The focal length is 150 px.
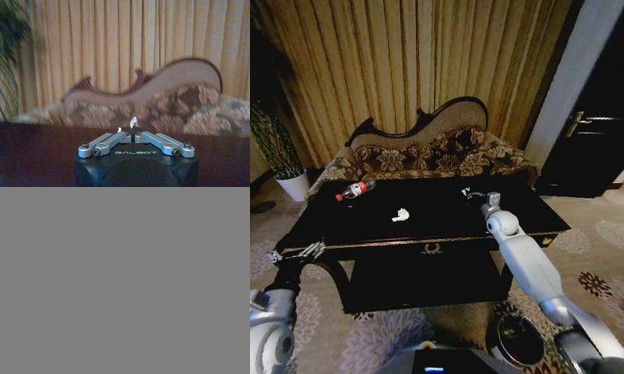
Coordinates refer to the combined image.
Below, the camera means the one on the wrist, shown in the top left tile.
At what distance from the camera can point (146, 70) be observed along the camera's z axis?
6.710ft

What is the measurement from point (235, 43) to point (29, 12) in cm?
281.7

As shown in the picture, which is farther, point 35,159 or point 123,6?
point 123,6

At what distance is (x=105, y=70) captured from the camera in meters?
2.175

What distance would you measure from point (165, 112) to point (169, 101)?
0.329ft

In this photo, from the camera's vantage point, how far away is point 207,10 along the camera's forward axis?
1848 millimetres

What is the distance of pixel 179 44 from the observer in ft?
6.525

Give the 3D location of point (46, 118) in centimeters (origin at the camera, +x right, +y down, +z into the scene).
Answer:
(-67.2, 21.1, 132.9)

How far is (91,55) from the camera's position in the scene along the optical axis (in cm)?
216.6

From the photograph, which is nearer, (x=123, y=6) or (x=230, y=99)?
(x=230, y=99)

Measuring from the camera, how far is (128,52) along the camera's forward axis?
6.812 feet

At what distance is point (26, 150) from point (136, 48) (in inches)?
74.09

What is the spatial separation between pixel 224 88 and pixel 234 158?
6.513 feet

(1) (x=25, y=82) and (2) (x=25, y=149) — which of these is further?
(1) (x=25, y=82)

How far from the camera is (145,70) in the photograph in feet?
6.738

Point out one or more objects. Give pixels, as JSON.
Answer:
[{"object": "small white scrap", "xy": [133, 122]}]

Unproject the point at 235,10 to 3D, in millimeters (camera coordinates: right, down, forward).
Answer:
(1323, -1003, 1795)

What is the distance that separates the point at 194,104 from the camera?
1234 millimetres
